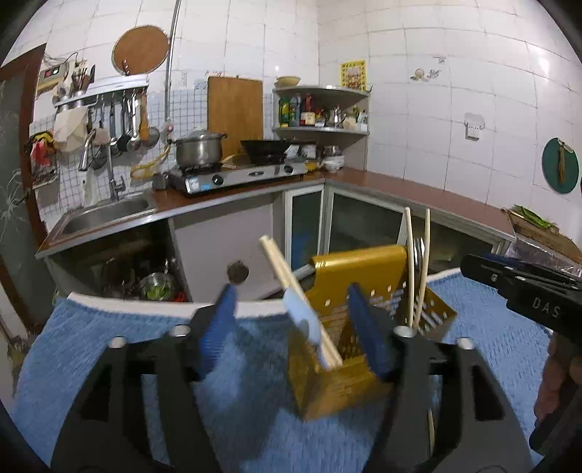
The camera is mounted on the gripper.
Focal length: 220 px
[request] I want to know how far the surface at 349,275 is from the surface at 307,203. (in metres)
[reply] 1.11 meters
[request] Please verify whether the lens is less than 2.5 meters from the surface at 307,203.
[reply] yes
[request] Please tell me the depth of the surface at 349,275 as seen from the camera. (in metres)
[reply] 0.19 meters
